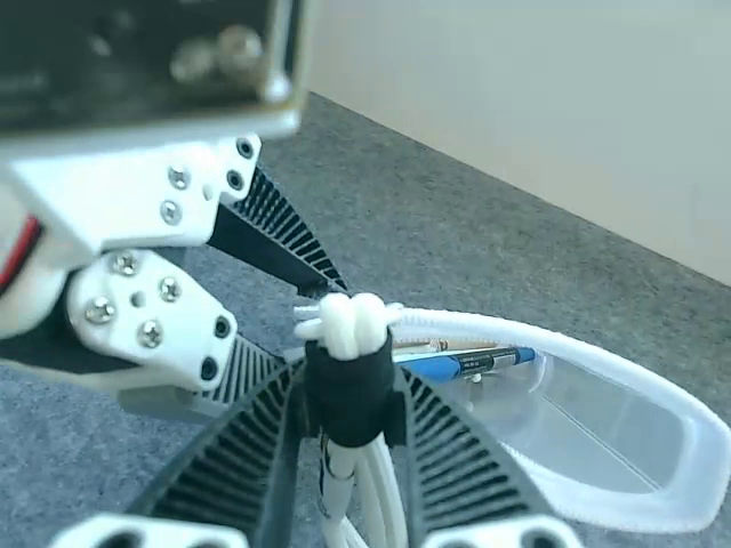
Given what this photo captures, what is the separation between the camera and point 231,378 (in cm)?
14.1

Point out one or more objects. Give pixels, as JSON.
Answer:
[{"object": "blue pen", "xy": [468, 363]}]

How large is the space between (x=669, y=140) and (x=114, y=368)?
18.32 inches

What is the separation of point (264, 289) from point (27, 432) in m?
0.156

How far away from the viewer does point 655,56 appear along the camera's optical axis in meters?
0.414

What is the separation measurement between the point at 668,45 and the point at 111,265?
0.448 metres

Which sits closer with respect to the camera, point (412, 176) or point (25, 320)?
point (25, 320)

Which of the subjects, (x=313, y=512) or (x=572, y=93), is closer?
(x=313, y=512)

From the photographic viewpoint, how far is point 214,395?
0.446 ft

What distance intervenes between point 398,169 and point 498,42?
14.5cm

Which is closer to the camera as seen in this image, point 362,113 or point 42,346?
point 42,346

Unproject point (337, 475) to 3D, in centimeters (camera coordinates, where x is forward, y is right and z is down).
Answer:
(12.1, -1.0, 4.7)

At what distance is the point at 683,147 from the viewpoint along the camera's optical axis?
0.437 metres

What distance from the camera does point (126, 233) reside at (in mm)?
108

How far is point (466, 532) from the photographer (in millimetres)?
75

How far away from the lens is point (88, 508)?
238mm

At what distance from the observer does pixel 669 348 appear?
0.393 metres

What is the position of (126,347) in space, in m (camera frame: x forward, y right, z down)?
(0.109, -0.053, 0.015)
